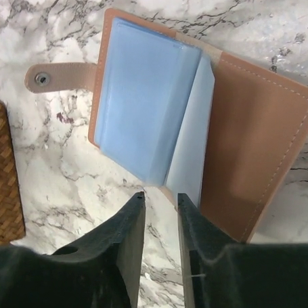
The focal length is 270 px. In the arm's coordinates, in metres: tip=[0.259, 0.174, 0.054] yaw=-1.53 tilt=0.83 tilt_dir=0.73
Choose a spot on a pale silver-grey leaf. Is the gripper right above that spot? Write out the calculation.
Pale silver-grey leaf: pixel (193, 148)
Going straight down, the gripper lands at: (184, 186)
Gap right in the picture ≈ 0.006 m
Gap up in the picture ≈ 0.024 m
Picture right, in the arm's axes = (cos(yaw), sin(yaw)) = (cos(-1.53), sin(-1.53)) = (0.041, -0.999)
Picture up, in the arm's axes = (-sin(yaw), cos(yaw)) = (0.999, 0.041)
Move = gap right × picture right + gap up × picture up = 0.006 × (0.041, -0.999) + 0.024 × (0.999, 0.041) = (0.024, -0.005) m
Goal = tip + move = (0.259, 0.174) + (0.024, -0.005) = (0.283, 0.169) m
Distance to move = √(0.024² + (-0.005)²) = 0.025 m
Lined up (within 0.02 m)? 0.025 ≥ 0.02, so no
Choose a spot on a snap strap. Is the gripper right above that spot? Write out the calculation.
Snap strap: pixel (54, 75)
Going straight down, the gripper lands at: (184, 186)
Gap right in the picture ≈ -0.098 m
Gap up in the picture ≈ 0.071 m
Picture right, in the arm's axes = (cos(yaw), sin(yaw)) = (cos(-1.53), sin(-1.53)) = (0.041, -0.999)
Picture up, in the arm's axes = (-sin(yaw), cos(yaw)) = (0.999, 0.041)
Move = gap right × picture right + gap up × picture up = -0.098 × (0.041, -0.999) + 0.071 × (0.999, 0.041) = (0.067, 0.101) m
Goal = tip + move = (0.259, 0.174) + (0.067, 0.101) = (0.326, 0.275) m
Distance to move = √(0.067² + 0.101²) = 0.121 m
Lined up (within 0.02 m)? 0.121 ≥ 0.02, so no
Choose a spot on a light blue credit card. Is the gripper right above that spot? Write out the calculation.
Light blue credit card: pixel (142, 94)
Going straight down, the gripper lands at: (184, 186)
Gap right in the picture ≈ -0.032 m
Gap up in the picture ≈ 0.056 m
Picture right, in the arm's axes = (cos(yaw), sin(yaw)) = (cos(-1.53), sin(-1.53)) = (0.041, -0.999)
Picture up, in the arm's axes = (-sin(yaw), cos(yaw)) = (0.999, 0.041)
Move = gap right × picture right + gap up × picture up = -0.032 × (0.041, -0.999) + 0.056 × (0.999, 0.041) = (0.055, 0.034) m
Goal = tip + move = (0.259, 0.174) + (0.055, 0.034) = (0.314, 0.208) m
Distance to move = √(0.055² + 0.034²) = 0.065 m
Lined up (within 0.02 m)? 0.065 ≥ 0.02, so no
